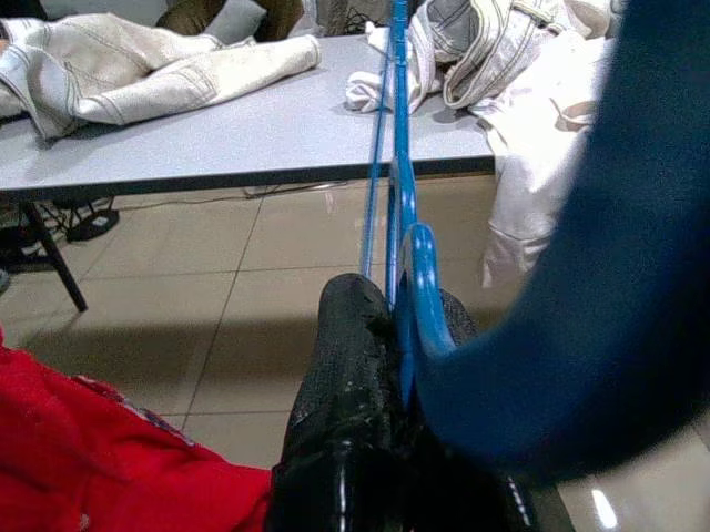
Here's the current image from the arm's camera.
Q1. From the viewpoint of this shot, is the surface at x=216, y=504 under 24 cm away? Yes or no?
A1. no

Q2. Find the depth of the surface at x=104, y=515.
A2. 29.9 cm

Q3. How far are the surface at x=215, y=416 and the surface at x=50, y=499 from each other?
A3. 69.2 cm

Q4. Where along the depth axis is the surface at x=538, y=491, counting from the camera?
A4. 6.3 cm

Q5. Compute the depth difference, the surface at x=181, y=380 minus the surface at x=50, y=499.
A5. 74.7 cm

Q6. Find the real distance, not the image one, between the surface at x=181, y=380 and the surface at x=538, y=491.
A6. 108.8 cm

